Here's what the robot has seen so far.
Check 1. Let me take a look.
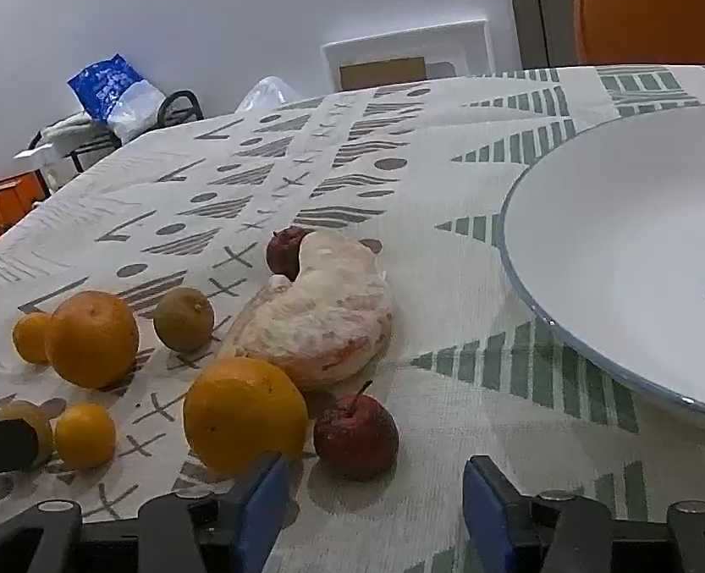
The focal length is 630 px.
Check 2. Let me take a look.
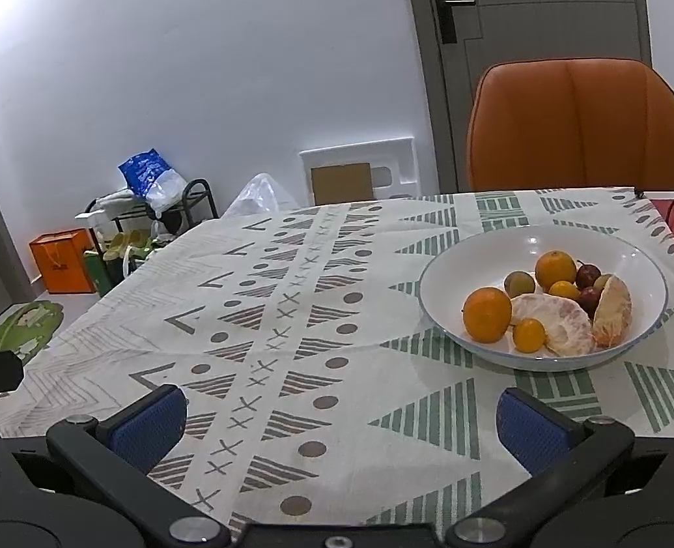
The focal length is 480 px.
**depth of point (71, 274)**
Estimated at 245.1 centimetres.

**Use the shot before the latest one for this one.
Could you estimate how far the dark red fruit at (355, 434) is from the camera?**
I'd estimate 17.9 centimetres.

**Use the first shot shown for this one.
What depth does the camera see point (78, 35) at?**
The depth is 191.5 centimetres.

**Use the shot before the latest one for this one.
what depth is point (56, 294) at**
I'd estimate 33.5 centimetres.

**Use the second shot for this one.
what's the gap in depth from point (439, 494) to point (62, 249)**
About 212.9 centimetres.

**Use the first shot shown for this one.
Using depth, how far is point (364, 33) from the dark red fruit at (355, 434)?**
Estimated: 168.6 centimetres.

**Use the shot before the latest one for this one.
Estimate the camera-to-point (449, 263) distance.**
Roughly 26.5 centimetres.

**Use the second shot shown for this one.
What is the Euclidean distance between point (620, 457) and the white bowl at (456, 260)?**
roughly 37.9 centimetres

